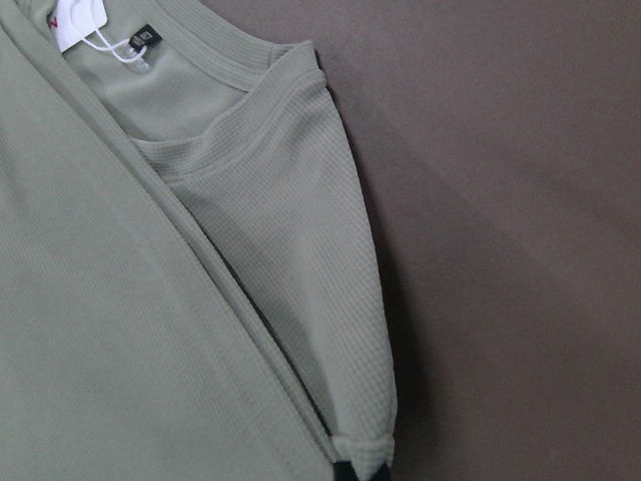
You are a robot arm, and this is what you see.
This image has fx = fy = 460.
pixel (479, 124)–pixel (337, 93) distance (millimeters): 64
pixel (425, 443)–pixel (278, 157) distance (millimeters): 137
pixel (148, 456)–pixel (383, 75) distance (millimeters): 208
